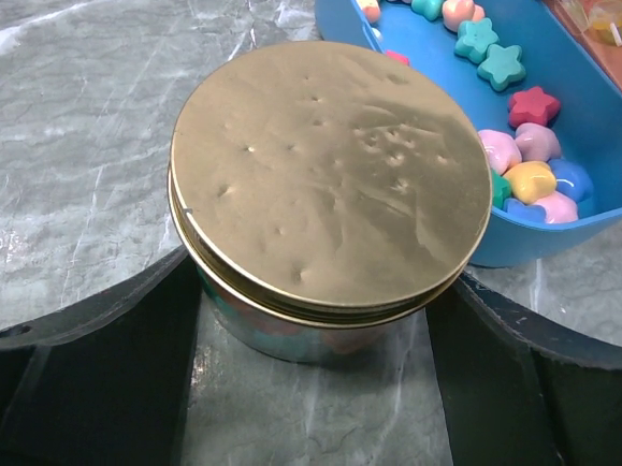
**Question:** In the left-right direction, how far is the gold-lidded jar from the fingers? (in cm) Return JSON. Positive means right.
**Answer:** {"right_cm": 0.5}

**Question:** How far is the blue tray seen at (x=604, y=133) laterally from where the fingertips are? (in cm) Return JSON. Count right as positive.
**Answer:** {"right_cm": 12.6}

**Question:** The blue tray: how far in front of the fingers, along the direction the hand points? (in cm) Return JSON.
**Answer:** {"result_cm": 6.5}

